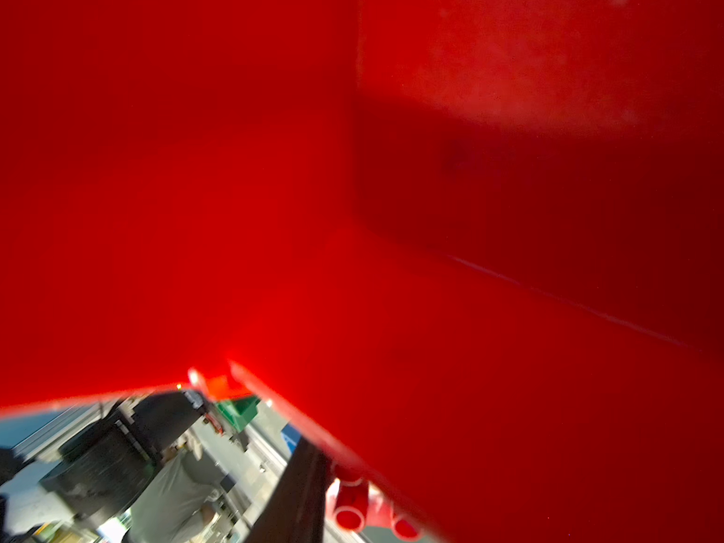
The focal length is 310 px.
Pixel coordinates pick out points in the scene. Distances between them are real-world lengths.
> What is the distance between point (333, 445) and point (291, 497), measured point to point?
1.4 centimeters
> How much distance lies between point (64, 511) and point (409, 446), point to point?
42.1 centimeters
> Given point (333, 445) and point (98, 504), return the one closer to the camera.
Point (333, 445)
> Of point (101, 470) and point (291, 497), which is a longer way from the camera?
Point (101, 470)
